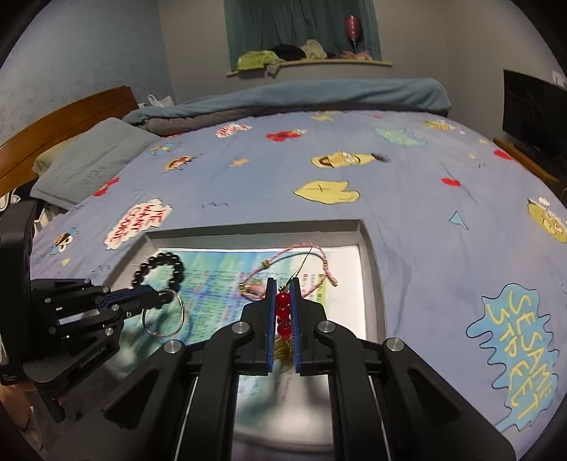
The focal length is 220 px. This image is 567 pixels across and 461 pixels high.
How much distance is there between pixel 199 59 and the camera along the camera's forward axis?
5.291ft

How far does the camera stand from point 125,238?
1.089ft

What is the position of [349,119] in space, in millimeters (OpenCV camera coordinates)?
(253, -413, 695)

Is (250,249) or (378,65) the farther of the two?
(378,65)

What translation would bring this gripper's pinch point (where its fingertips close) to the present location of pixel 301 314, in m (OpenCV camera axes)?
(0.007, -0.004, -0.048)

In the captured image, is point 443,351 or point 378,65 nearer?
point 443,351

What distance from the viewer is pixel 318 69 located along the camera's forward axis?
163.9 centimetres

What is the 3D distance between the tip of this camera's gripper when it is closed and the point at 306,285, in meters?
0.075

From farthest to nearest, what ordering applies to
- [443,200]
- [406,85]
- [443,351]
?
[406,85] → [443,200] → [443,351]

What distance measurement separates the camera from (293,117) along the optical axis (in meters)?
0.835

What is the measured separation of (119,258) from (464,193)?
582 millimetres

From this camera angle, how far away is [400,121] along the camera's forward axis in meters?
0.631

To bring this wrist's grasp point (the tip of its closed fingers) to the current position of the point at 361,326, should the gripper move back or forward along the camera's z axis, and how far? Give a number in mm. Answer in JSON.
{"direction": "forward", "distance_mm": 24}

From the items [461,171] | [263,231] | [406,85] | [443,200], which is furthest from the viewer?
[406,85]

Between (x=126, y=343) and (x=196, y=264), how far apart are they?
0.132 meters

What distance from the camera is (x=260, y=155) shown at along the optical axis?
1.684 ft

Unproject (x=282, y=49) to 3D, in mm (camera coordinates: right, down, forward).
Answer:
(21, -1867, 1639)

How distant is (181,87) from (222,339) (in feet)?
8.610

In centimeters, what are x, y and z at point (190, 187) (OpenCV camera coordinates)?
(-19.5, -9.7, 43.9)

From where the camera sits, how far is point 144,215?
0.380m

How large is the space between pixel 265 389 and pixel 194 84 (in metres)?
2.550

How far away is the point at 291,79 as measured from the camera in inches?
68.37

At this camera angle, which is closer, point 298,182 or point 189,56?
point 298,182

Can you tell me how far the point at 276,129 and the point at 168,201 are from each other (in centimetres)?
47.4

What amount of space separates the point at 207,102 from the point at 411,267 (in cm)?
119.8

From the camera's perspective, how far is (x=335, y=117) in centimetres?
74.3

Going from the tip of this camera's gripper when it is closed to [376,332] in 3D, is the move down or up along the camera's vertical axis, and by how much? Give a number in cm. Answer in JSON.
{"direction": "down", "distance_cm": 3.3}
